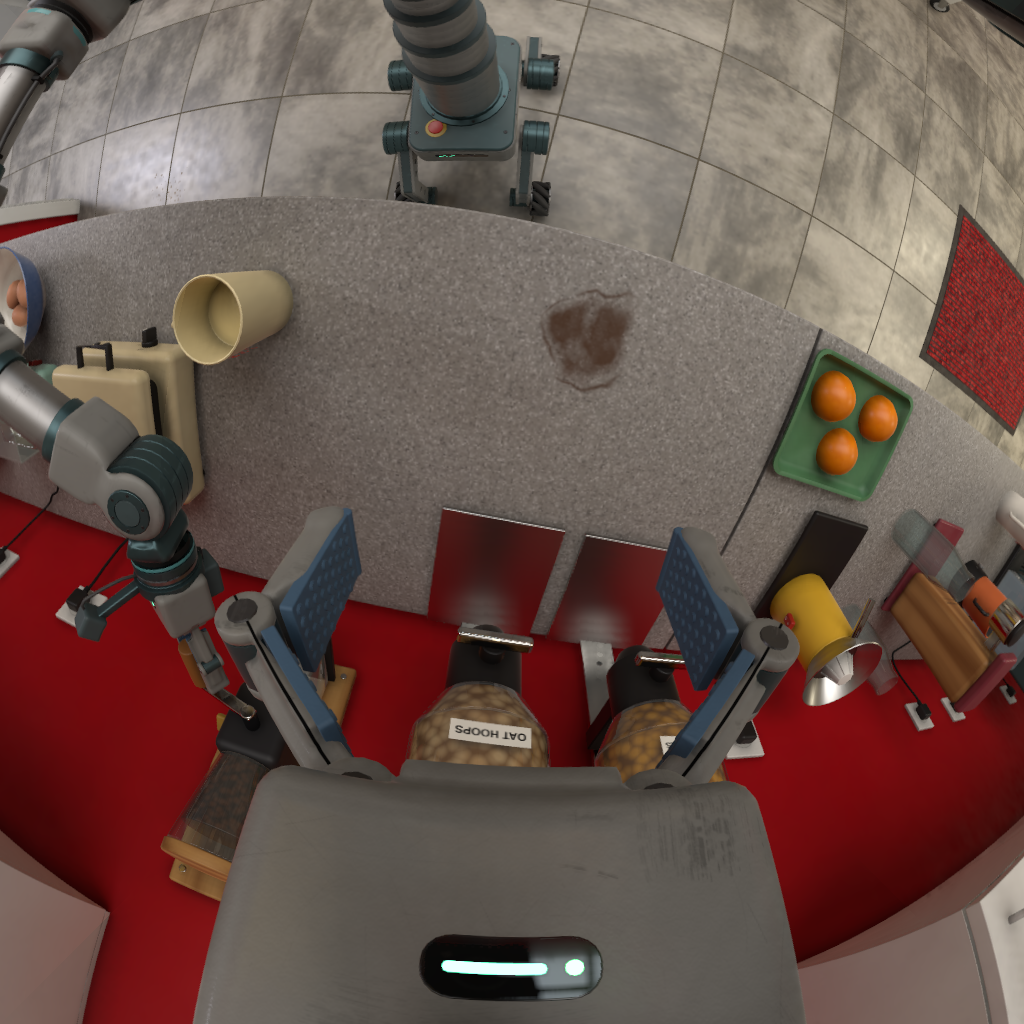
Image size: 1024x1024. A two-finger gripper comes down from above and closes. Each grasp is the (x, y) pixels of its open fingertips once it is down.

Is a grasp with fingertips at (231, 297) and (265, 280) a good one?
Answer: Yes

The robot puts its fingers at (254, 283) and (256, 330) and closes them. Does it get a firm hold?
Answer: No

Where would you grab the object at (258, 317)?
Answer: [[235, 304], [252, 263]]

